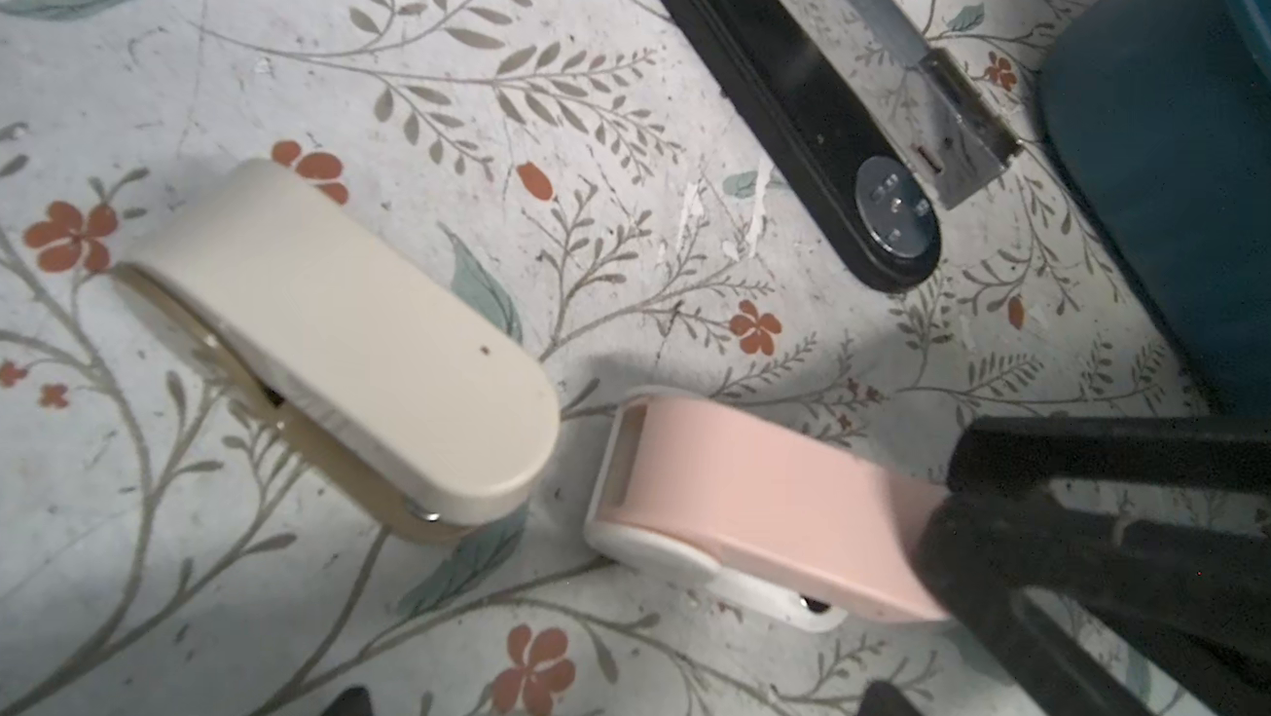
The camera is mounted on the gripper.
Question: Viewed from the camera, which direction does the small cream stapler near (x=396, y=389) move if it trades places with the small pink stapler near (x=734, y=507): right or left?
A: right
B: left
Answer: A

Question: Suppose the picture is reflected across a vertical line. Would the small pink stapler near (x=734, y=507) then sit to the right or left of the small cream stapler near (x=396, y=389)?
A: left
B: right
Answer: A

